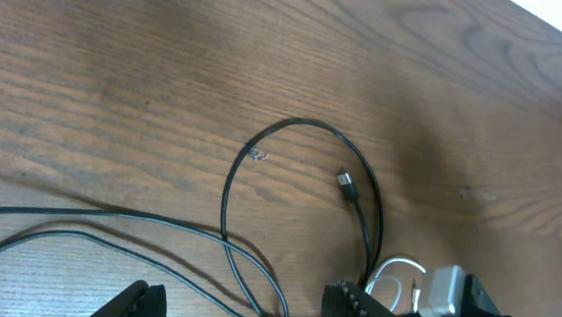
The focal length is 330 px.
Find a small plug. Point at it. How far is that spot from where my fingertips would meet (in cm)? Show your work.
Where the fingertips would meet: at (241, 300), depth ≈ 9.5 cm
Small plug: at (347, 185), depth ≈ 36.3 cm
Ahead = object depth − fingertip depth = 36.3 − 9.5 = 26.8 cm
Right of the fingertips ≈ 11.4 cm
Down from the fingertips ≈ -3.2 cm
Straight-line distance = √(ahead² + right² + down²) = √(26.8² + 11.4² + (-3.2)²) = 29.3 cm
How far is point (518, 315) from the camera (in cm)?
50.7
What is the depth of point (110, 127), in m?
0.270
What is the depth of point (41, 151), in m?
0.250
